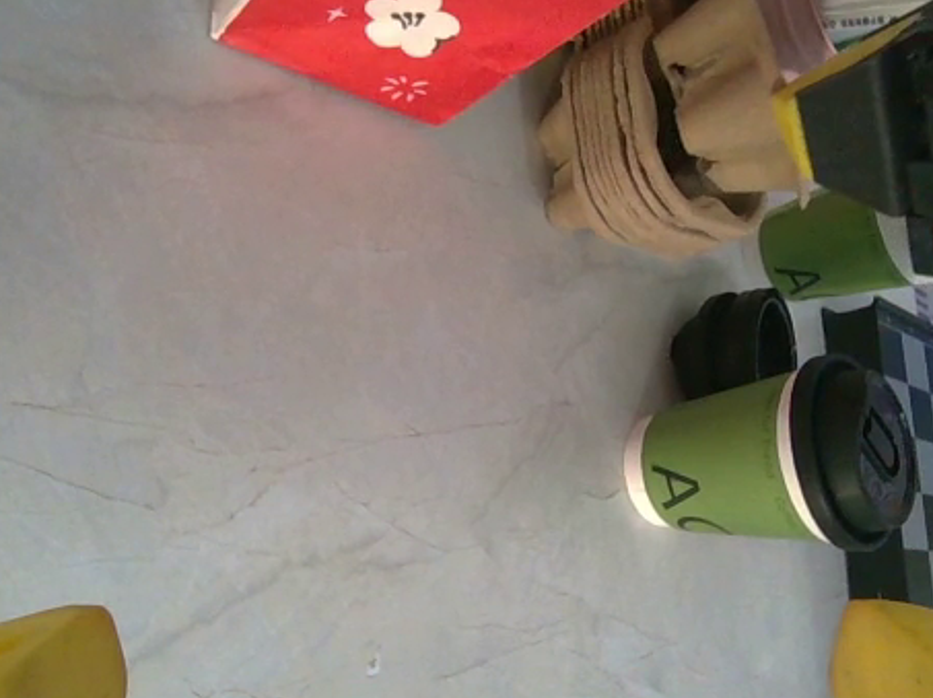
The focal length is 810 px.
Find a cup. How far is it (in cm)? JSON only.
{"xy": [802, 456], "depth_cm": 33.9}
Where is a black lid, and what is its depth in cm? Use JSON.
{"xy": [853, 441], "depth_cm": 33.5}
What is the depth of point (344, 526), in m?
0.31
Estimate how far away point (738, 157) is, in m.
0.35
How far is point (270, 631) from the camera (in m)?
0.28
